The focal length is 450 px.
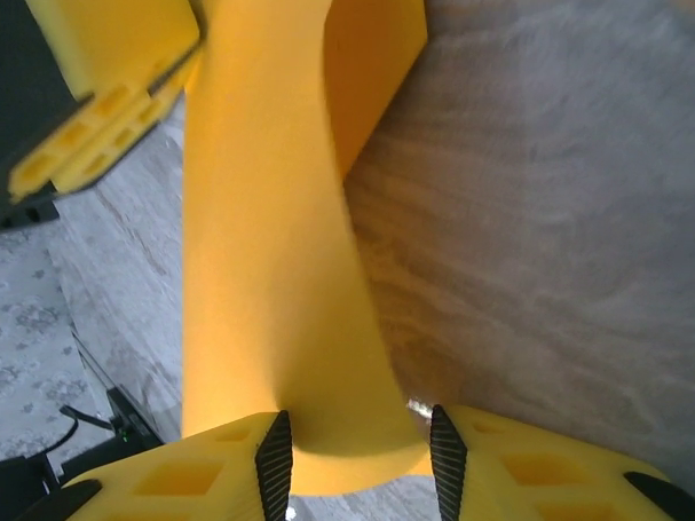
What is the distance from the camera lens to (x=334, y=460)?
106mm

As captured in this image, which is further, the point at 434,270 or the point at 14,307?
the point at 14,307

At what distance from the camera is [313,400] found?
10.5 cm

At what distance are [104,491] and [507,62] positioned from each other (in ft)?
0.272

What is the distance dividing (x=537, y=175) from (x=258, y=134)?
6.2cm

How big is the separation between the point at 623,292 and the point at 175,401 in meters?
0.282

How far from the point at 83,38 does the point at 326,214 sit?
2.46 inches

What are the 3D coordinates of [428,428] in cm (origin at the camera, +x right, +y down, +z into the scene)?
(1.9, 3.9, 10.2)

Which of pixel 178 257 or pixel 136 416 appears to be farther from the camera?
pixel 136 416

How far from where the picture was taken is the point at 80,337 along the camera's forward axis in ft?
1.875

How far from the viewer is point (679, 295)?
0.182 feet

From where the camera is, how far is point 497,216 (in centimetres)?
7.2

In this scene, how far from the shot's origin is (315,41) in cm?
8.4

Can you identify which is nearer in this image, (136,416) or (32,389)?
(136,416)

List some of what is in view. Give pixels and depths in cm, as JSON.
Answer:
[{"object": "sheet", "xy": [274, 249], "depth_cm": 10.4}]

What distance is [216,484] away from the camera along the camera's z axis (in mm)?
63

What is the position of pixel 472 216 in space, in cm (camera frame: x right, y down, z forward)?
(2.1, -0.7, 7.6)

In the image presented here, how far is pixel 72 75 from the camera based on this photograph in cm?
9.3
